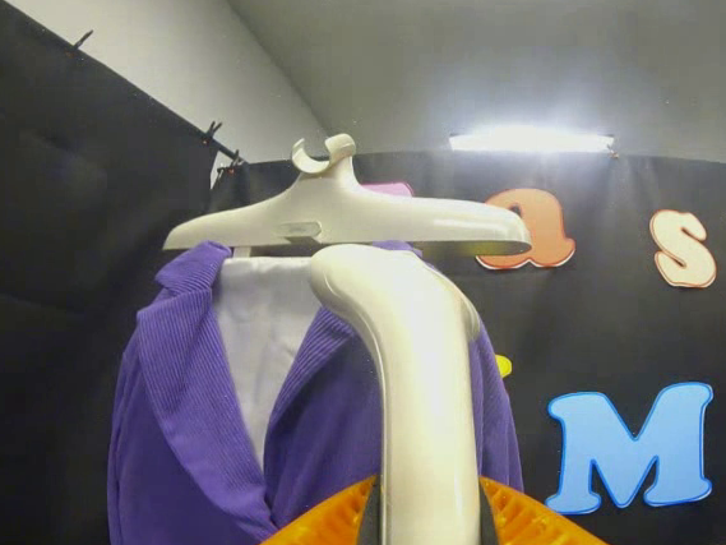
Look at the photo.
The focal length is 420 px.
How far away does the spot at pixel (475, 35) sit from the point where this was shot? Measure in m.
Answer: 1.858 metres
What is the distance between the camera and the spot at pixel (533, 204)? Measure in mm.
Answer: 916 millimetres
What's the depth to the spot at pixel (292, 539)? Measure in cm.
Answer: 8.7 centimetres
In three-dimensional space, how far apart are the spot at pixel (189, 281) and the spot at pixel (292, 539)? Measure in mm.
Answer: 289 millimetres
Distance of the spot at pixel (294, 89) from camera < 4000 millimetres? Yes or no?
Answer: Yes
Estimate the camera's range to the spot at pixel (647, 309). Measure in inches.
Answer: 28.4 inches
